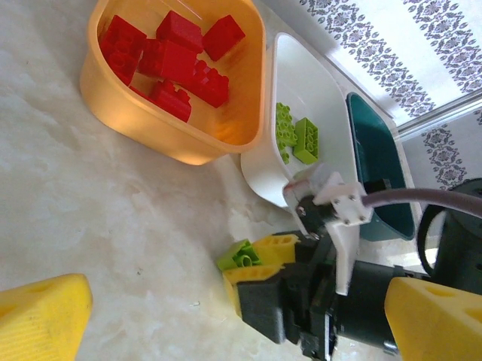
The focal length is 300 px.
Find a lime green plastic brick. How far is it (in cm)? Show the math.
Pixel: (239, 255)
Endpoints: (219, 257), (255, 251)
Size in pixels = sqrt((255 - 219)^2 + (257 - 251)^2) = 36 px
Real size: about 3.5 cm
Depth = focal length * real size / size in pixels = 300 * 3.5 / 36 = 29.2 cm
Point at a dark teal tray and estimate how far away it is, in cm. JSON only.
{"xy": [375, 150], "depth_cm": 57.3}
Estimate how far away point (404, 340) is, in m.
0.085
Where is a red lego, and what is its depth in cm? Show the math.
Pixel: (224, 34)
Endpoints: (205, 51), (236, 23)
Size in pixels = sqrt((236 - 205)^2 + (51 - 23)^2) = 42 px
Real size: about 5.0 cm
Depth = focal length * real size / size in pixels = 300 * 5.0 / 42 = 35.7 cm
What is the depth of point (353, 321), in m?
0.198
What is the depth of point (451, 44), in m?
0.658
